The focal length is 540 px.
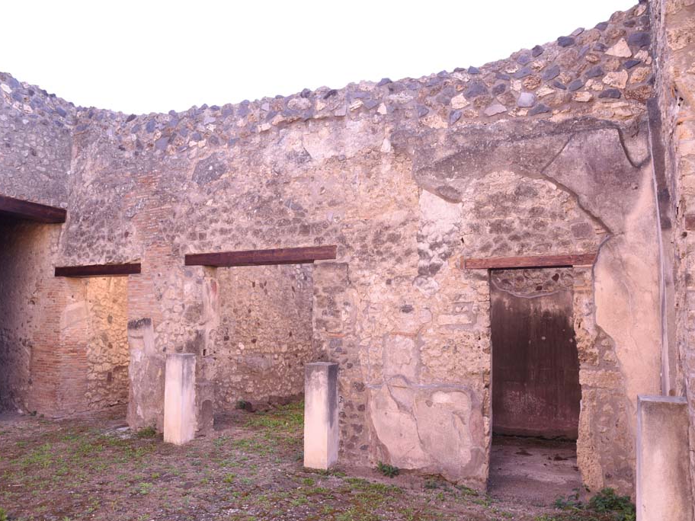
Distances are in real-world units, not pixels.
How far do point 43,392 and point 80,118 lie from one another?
4.37 meters

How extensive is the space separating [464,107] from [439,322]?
2.26m

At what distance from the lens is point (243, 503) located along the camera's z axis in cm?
472

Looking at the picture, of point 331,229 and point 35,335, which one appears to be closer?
point 331,229

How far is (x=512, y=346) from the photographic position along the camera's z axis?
9.07 metres

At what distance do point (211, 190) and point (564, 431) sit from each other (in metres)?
6.39

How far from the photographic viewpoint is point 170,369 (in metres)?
7.00

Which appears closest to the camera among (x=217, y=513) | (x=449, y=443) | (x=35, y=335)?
(x=217, y=513)

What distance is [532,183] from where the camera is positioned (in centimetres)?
521

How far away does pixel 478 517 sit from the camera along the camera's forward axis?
4458 millimetres

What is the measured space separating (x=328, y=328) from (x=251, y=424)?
104 inches

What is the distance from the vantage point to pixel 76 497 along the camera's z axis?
4.88m

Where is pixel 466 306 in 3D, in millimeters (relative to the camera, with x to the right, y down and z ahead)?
(1194, 461, 5427)

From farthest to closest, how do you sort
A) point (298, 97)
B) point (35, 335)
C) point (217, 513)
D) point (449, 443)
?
point (35, 335), point (298, 97), point (449, 443), point (217, 513)

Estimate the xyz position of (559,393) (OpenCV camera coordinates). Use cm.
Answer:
(337, 211, 862)

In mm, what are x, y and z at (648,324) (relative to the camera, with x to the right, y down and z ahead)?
(2601, 550, 4695)

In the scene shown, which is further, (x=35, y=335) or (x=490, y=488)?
(x=35, y=335)

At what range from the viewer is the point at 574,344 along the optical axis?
28.3ft

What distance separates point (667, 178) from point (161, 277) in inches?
238

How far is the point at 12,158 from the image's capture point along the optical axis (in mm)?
7870

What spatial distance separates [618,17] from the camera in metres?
5.03

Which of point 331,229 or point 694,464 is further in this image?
point 331,229

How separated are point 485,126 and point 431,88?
78cm
